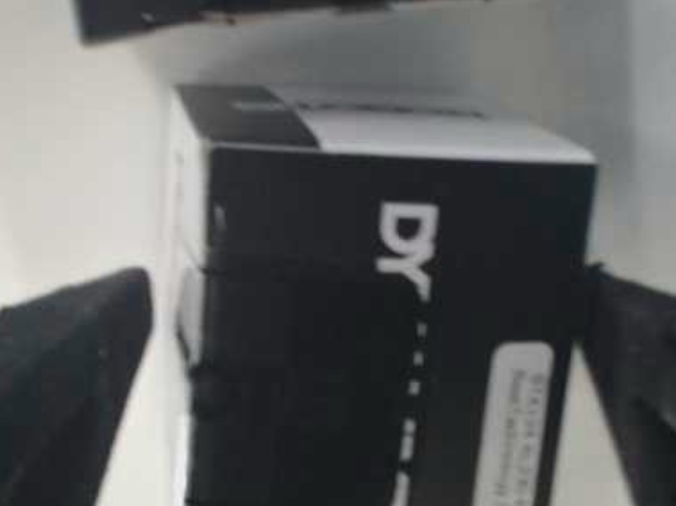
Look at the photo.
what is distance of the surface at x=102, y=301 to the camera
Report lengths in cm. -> 13.4
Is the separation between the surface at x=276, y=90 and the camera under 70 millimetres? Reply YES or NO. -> NO
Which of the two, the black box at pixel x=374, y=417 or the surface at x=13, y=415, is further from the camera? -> black box at pixel x=374, y=417
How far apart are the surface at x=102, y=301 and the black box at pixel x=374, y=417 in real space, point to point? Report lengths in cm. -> 3.5
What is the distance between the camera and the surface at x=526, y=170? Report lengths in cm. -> 13.5
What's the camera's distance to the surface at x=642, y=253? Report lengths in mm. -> 185
